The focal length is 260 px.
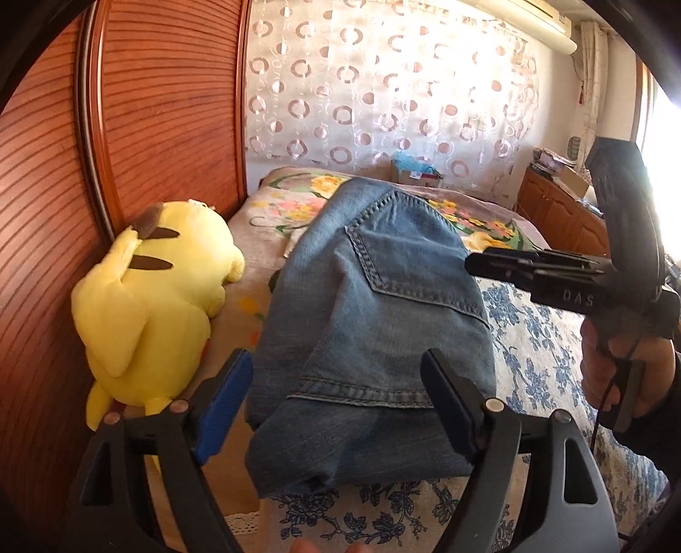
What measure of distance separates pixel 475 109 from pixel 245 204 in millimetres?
1740

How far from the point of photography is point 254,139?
168.7 cm

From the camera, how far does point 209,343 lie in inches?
16.31

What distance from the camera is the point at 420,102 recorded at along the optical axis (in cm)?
146.8

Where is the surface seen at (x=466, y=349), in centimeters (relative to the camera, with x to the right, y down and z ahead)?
(8.1, 4.2, 14.7)

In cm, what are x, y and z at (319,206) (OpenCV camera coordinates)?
(-6.7, -28.0, 93.4)

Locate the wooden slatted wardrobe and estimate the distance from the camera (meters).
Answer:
(161, 106), 0.404 meters

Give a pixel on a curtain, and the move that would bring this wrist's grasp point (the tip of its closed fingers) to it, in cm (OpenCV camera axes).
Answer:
(382, 85), offset (30.7, -139.1, 127.4)

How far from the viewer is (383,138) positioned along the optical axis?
1.668 m

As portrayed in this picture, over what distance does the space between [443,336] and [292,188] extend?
1.010 m

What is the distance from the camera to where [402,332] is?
0.488ft

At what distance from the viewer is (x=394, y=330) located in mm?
149

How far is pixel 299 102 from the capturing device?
1.508 metres

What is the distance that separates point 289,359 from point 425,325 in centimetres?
8.5

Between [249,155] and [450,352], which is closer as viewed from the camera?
[450,352]

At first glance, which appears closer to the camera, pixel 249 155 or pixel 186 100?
pixel 186 100

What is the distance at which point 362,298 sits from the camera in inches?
6.35

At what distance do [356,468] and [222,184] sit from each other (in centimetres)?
97.6

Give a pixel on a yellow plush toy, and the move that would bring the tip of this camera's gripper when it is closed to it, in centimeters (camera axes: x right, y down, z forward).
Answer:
[153, 297], offset (-27.6, -1.3, 19.1)

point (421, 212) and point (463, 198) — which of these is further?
point (463, 198)
